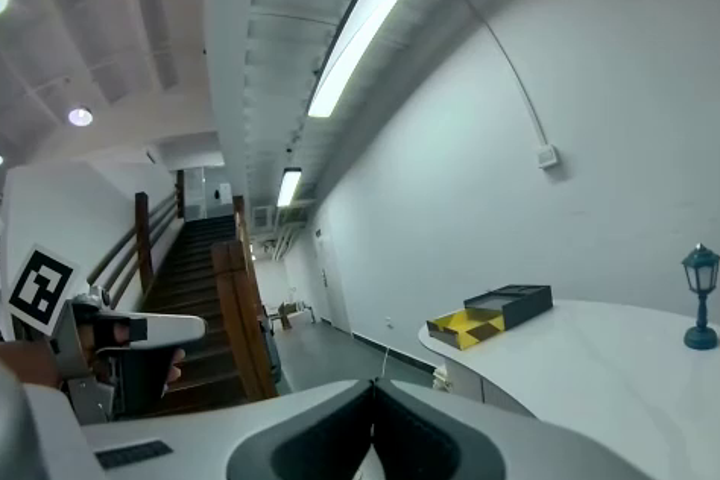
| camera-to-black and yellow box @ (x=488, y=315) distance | 711 millimetres |
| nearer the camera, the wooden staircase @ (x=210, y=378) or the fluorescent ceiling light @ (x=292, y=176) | the wooden staircase |
